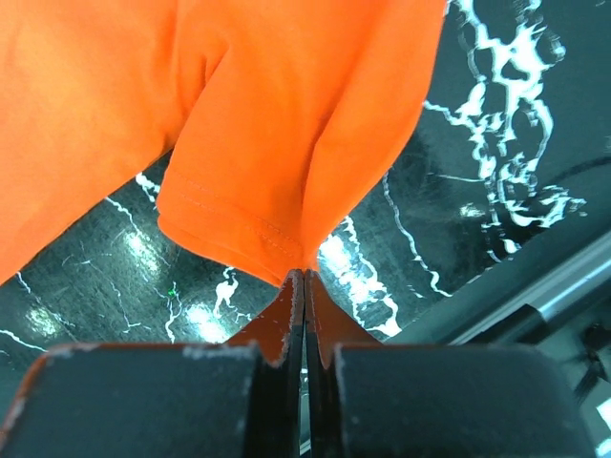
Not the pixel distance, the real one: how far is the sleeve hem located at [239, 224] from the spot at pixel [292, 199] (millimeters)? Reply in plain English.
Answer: Around 26 mm.
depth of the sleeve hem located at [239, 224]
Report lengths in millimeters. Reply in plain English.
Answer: Its depth is about 161 mm.
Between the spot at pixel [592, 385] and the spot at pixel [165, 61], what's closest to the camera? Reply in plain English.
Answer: It's the spot at pixel [165, 61].
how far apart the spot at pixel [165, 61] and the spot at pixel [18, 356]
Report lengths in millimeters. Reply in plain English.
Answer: Roughly 161 mm.
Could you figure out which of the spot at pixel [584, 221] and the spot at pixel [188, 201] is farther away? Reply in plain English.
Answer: I think the spot at pixel [584, 221].
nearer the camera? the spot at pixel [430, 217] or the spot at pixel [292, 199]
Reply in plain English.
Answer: That's the spot at pixel [292, 199].
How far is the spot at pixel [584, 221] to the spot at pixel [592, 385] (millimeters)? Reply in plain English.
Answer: Roughly 105 mm in a straight line.
